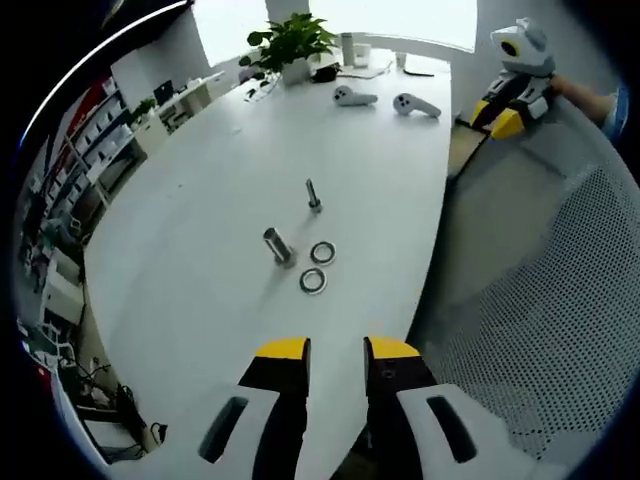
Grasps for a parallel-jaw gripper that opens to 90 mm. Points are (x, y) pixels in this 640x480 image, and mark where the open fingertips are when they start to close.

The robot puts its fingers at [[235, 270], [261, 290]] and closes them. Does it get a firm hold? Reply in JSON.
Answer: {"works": false, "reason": "misses"}

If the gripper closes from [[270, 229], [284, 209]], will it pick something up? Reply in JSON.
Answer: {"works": false, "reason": "misses"}

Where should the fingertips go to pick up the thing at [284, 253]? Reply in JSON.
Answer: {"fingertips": [[272, 259], [285, 235]]}

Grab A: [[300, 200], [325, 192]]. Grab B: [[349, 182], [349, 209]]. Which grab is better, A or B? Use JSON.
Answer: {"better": "A", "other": "misses"}

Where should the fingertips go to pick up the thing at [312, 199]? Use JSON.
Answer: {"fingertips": [[298, 202], [326, 190]]}

